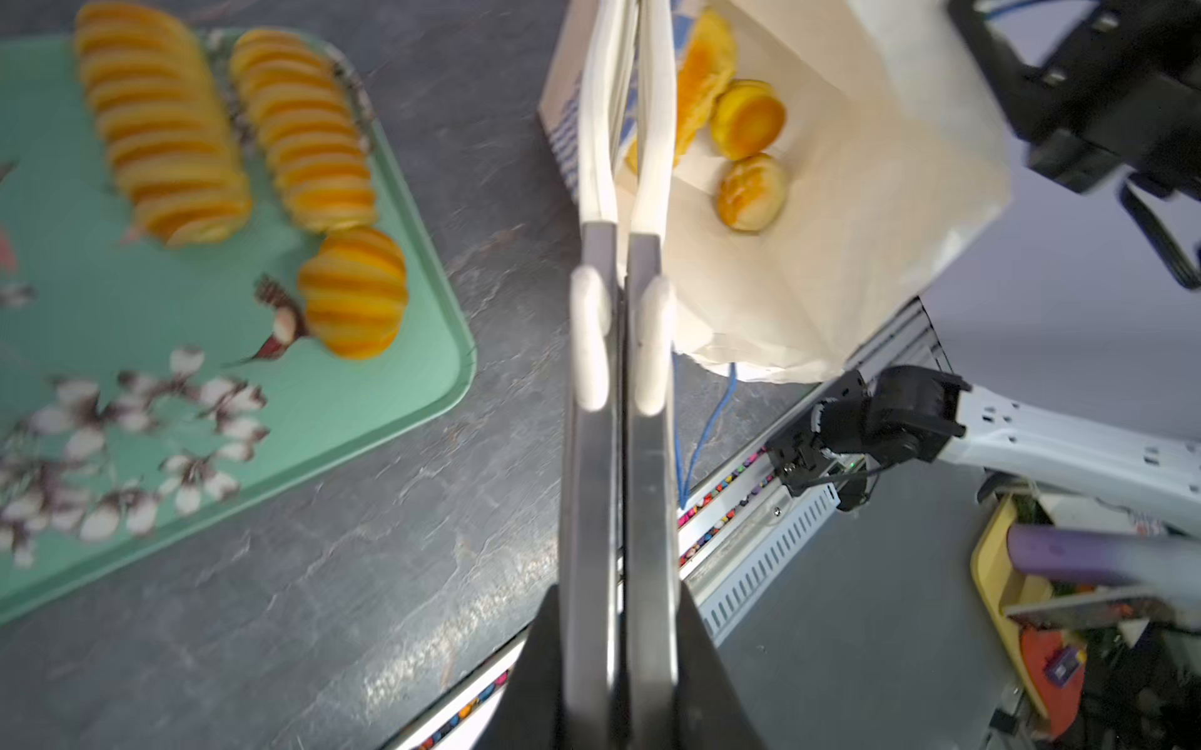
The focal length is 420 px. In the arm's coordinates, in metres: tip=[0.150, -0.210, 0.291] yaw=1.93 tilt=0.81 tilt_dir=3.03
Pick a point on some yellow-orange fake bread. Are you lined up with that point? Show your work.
Yellow-orange fake bread: at (352, 285)
Spot straight below the gripper: (452, 517)
Gap right in the picture ~ -0.082 m
Gap up in the picture ~ 0.147 m
Picture right, in the arm's axes = (cos(yaw), sin(yaw)) = (cos(1.93), sin(1.93)) = (-0.352, 0.936)
Picture up, in the arm's axes = (-sin(yaw), cos(yaw)) = (-0.936, -0.352)
Move = gap right * picture right + gap up * picture up = -0.082 * (-0.352, 0.936) + 0.147 * (-0.936, -0.352) = (-0.109, -0.128) m
Goal = tip + move = (0.150, -0.210) + (-0.109, -0.128) = (0.041, -0.338) m
Length of the move = sqrt((-0.109)**2 + (-0.128)**2) = 0.168 m
Lined up (within 0.02 m)? 0.168 >= 0.02, so no
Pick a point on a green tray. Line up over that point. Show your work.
Green tray: at (110, 305)
Spot straight below the gripper: (452, 517)
Gap right in the picture ~ -0.219 m
Gap up in the picture ~ 0.129 m
Picture right, in the arm's axes = (cos(yaw), sin(yaw)) = (cos(1.93), sin(1.93)) = (-0.352, 0.936)
Picture up, in the arm's axes = (-sin(yaw), cos(yaw)) = (-0.936, -0.352)
Move = gap right * picture right + gap up * picture up = -0.219 * (-0.352, 0.936) + 0.129 * (-0.936, -0.352) = (-0.044, -0.250) m
Goal = tip + move = (0.150, -0.210) + (-0.044, -0.250) = (0.106, -0.460) m
Length of the move = sqrt((-0.044)**2 + (-0.250)**2) = 0.254 m
Lined up before moving (within 0.02 m)? 0.254 >= 0.02, so no
